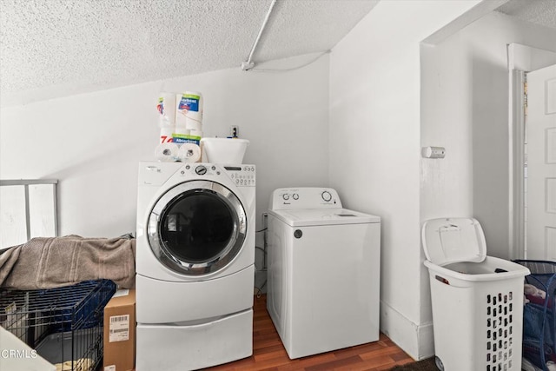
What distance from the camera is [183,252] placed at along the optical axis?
1.36 meters

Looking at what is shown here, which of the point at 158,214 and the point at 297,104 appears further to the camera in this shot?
the point at 297,104

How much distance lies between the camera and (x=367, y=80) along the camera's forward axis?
192 cm

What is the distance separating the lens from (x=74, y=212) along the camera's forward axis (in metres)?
1.99

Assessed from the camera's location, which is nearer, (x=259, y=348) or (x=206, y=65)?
(x=259, y=348)

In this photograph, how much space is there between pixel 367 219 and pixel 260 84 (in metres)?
1.54

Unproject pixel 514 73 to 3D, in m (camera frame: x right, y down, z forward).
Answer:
(1.63, -0.77, 1.75)

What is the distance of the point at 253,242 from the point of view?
58.2 inches

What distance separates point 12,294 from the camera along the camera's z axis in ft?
4.62

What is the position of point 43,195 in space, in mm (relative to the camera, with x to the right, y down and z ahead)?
(-1798, 73, 1947)

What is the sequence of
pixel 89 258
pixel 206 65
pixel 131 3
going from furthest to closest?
pixel 206 65 > pixel 89 258 > pixel 131 3

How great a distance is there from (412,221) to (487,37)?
1.34 m

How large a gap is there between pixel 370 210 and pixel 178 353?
1.50 metres

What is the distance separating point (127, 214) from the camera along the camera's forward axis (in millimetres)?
2055

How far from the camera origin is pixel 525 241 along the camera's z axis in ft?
5.93

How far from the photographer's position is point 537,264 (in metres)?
1.58

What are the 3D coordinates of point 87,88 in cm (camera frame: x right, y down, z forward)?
(-142, -72, 189)

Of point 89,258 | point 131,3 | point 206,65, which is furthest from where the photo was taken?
point 206,65

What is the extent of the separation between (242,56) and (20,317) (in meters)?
2.22

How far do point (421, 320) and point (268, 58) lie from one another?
2272 millimetres

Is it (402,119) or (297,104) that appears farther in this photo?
(297,104)

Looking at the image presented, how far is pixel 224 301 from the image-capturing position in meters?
1.41

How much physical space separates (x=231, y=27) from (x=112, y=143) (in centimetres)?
129
